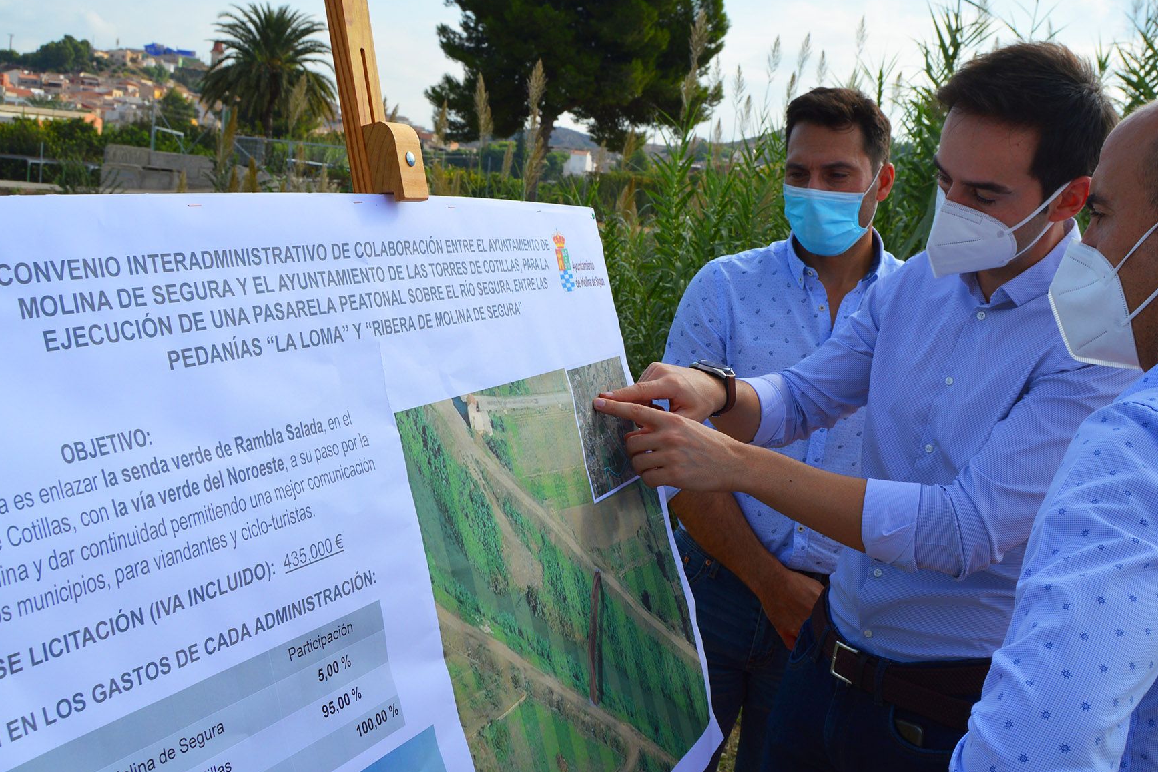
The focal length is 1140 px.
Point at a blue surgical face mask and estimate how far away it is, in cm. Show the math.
Location: (827, 217)
Endpoints: (787, 220), (875, 213)
Size in the image = sqrt((875 - 787)^2 + (220 - 213)^2) = 88 px
Physical size: about 14.5 cm
Depth = focal length * physical size / size in the image = 1140 * 14.5 / 88 = 187.8 cm
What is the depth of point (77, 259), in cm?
79.5
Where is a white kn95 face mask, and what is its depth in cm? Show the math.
Location: (1099, 305)
Endpoints: (1093, 361), (1102, 254)
Size in the image = sqrt((1102 - 1093)^2 + (361 - 254)^2) = 107 px
Physical size: about 11.0 cm
Depth = focal length * physical size / size in the image = 1140 * 11.0 / 107 = 117.2 cm
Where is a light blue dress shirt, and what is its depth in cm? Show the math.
Location: (940, 450)
Endpoints: (910, 658), (970, 275)
Size in the image = sqrt((970 - 910)^2 + (658 - 275)^2) = 388 px
Physical size: about 46.5 cm
Depth = focal length * physical size / size in the image = 1140 * 46.5 / 388 = 136.6 cm
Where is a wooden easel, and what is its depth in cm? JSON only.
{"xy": [364, 98], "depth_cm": 110.4}
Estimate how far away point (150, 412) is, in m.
0.812
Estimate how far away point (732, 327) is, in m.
1.875
